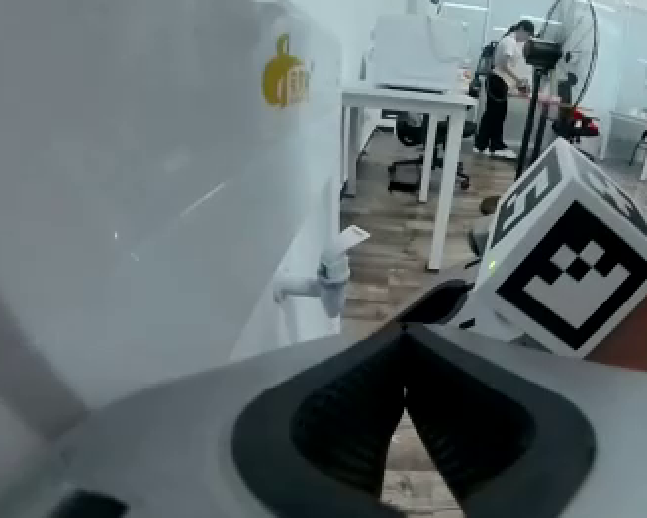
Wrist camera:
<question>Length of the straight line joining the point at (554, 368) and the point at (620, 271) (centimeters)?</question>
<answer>Roughly 6.8 centimeters in a straight line.</answer>
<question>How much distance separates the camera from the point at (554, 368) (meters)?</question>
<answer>The depth is 0.063 meters.</answer>
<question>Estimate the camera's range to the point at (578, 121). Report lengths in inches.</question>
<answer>Somewhere near 90.2 inches.</answer>
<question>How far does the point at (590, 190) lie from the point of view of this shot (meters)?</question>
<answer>0.082 meters from the camera.</answer>
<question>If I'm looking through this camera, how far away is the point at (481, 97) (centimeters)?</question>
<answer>237.1 centimeters, roughly.</answer>
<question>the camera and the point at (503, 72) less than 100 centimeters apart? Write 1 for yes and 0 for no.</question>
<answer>0</answer>
